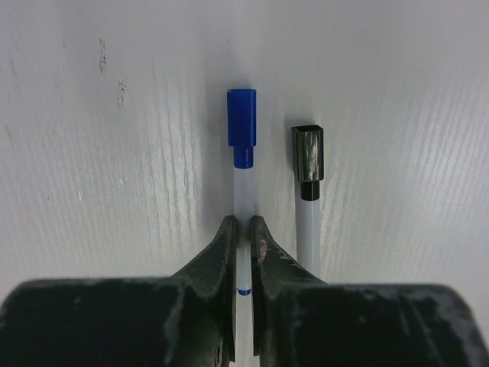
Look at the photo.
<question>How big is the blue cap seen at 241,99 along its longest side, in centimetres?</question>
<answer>3.4 cm</answer>
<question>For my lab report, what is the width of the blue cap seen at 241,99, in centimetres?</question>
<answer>1.2 cm</answer>
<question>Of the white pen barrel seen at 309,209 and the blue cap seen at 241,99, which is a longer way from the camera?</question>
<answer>the white pen barrel</answer>
